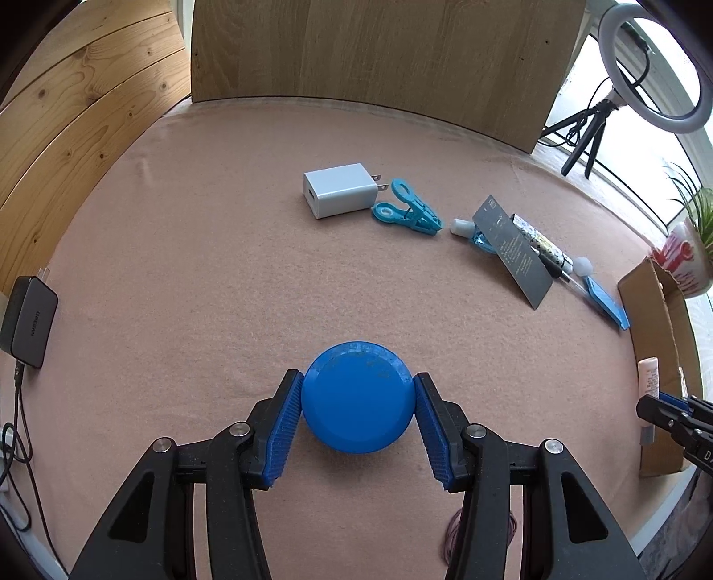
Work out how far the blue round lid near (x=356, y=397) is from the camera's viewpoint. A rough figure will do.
Close to 0.11 m.
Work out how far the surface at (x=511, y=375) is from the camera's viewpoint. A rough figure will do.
Close to 0.16 m.
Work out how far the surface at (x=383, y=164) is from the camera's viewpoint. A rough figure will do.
Close to 0.24 m.
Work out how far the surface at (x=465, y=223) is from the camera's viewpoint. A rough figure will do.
Close to 0.20 m.
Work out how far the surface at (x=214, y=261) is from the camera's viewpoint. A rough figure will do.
Close to 0.16 m.
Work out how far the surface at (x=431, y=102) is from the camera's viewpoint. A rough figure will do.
Close to 0.30 m.
